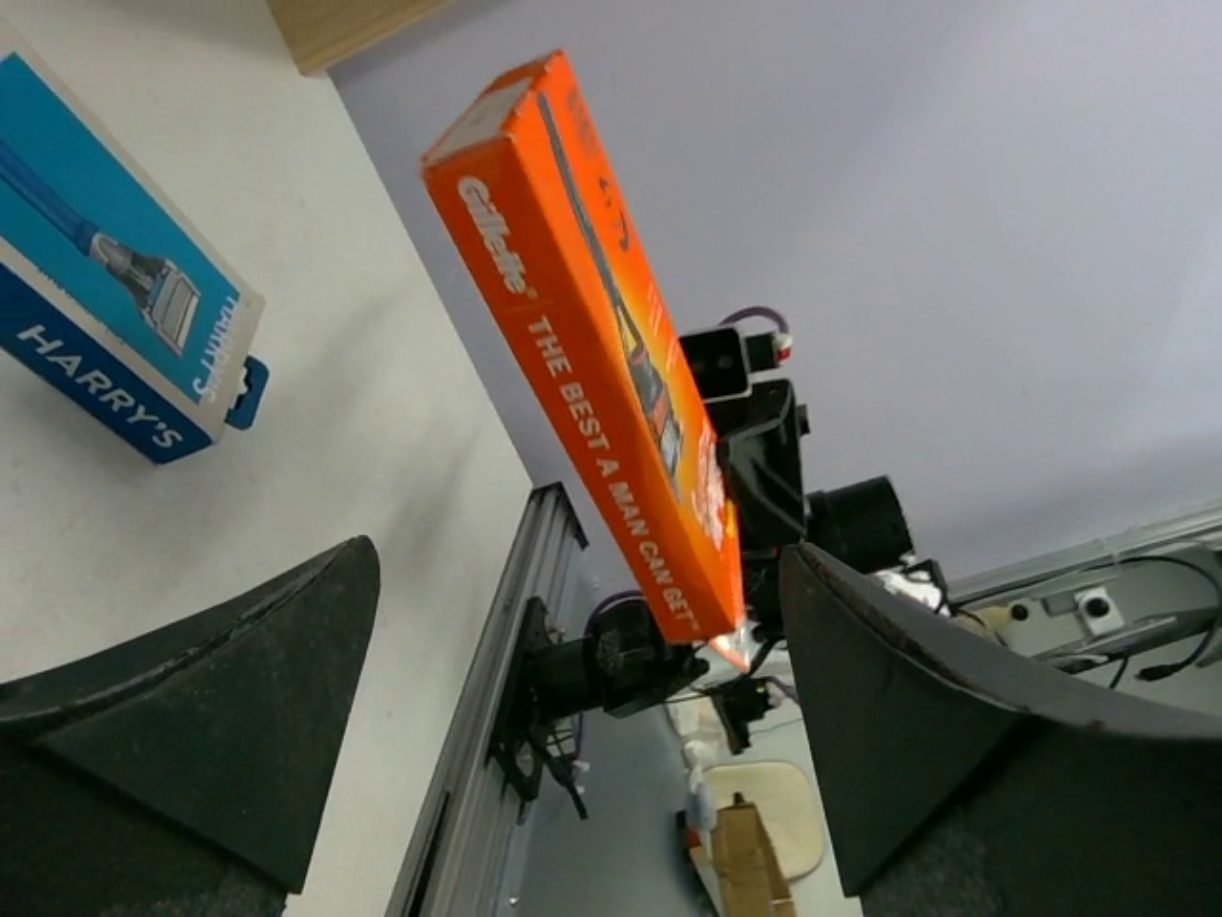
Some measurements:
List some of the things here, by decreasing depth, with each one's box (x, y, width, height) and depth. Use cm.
brown cardboard box: [712, 800, 84, 117]; 130.6 cm
blue Harry's razor box: [0, 21, 267, 441]; 31.4 cm

